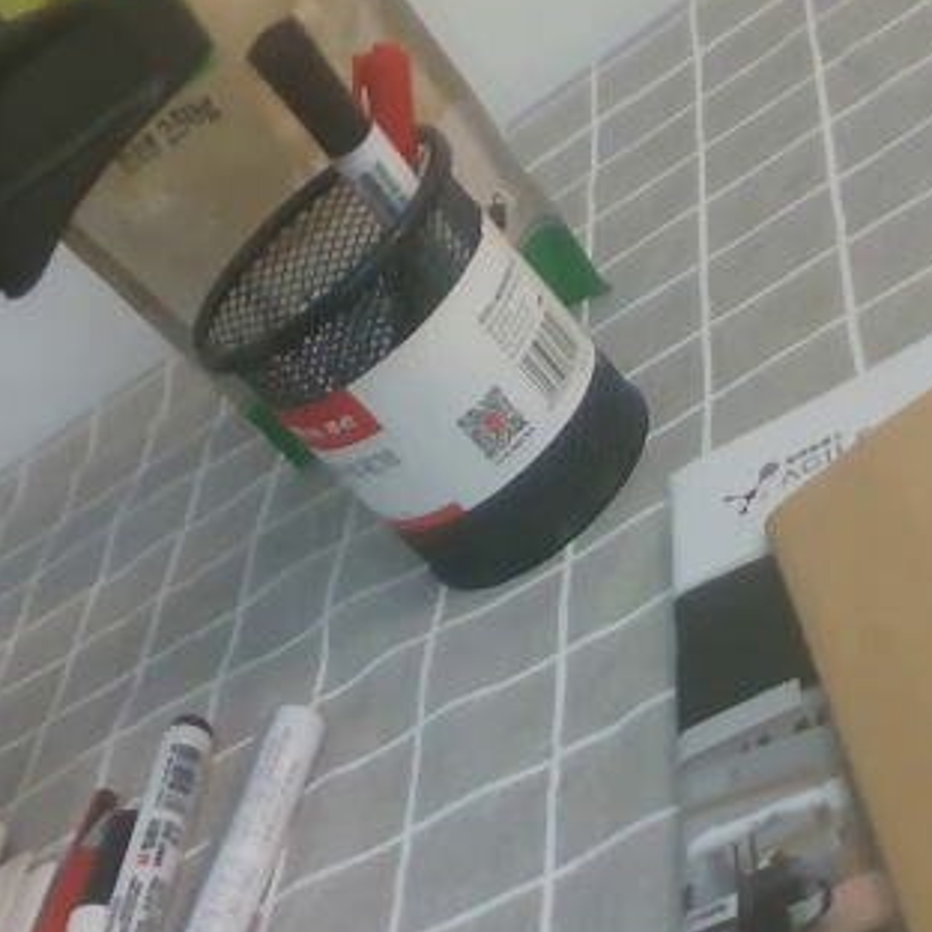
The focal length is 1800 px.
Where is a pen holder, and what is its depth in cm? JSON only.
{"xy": [422, 365], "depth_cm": 47.1}
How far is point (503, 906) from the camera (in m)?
0.432
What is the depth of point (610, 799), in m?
0.431
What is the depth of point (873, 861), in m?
0.357
